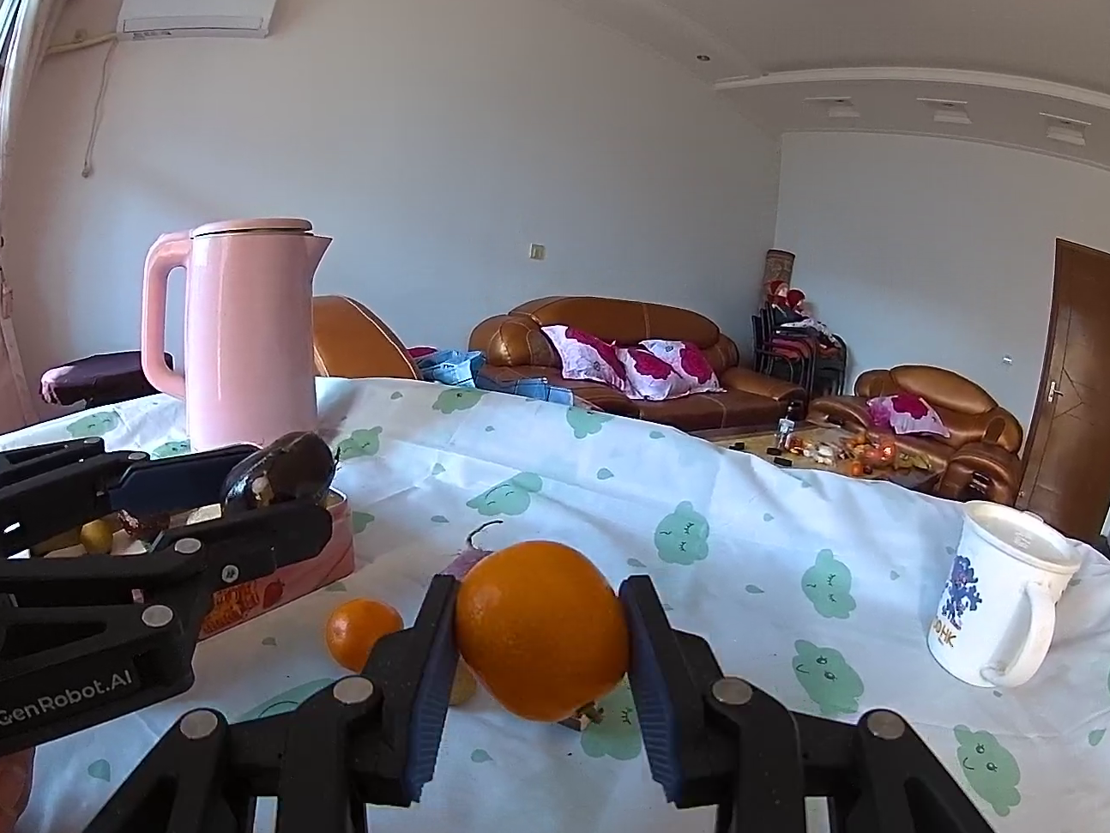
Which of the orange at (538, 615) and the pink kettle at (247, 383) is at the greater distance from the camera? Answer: The pink kettle
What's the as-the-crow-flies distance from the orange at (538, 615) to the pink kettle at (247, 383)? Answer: About 42.3 centimeters
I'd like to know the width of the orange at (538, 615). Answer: About 3.3 centimeters
